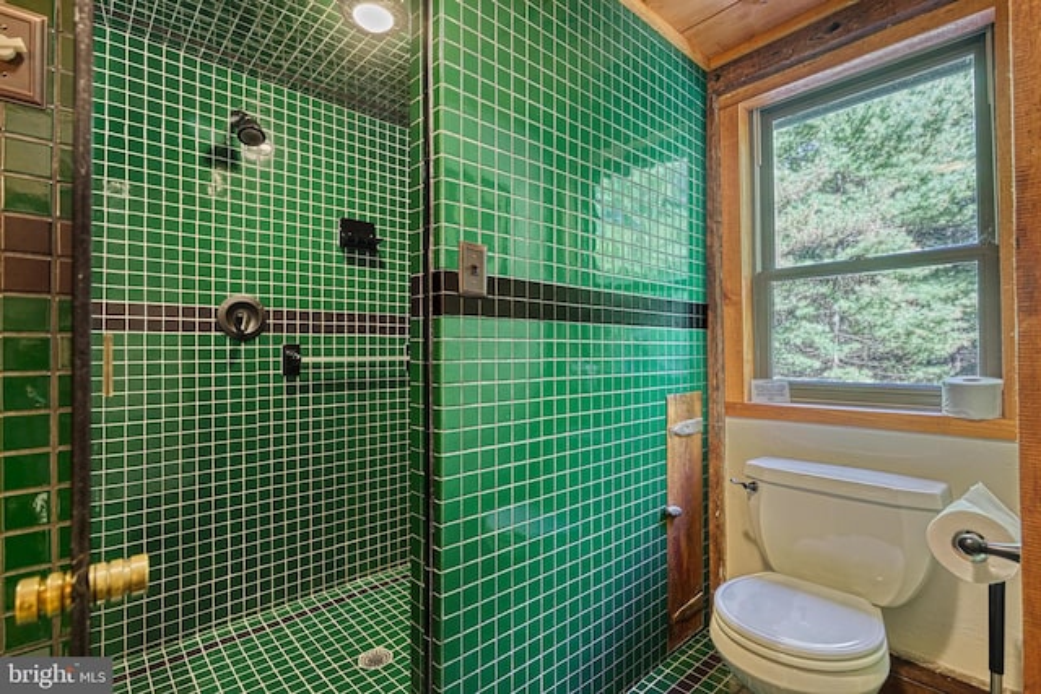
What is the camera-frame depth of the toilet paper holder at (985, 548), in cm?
93.8
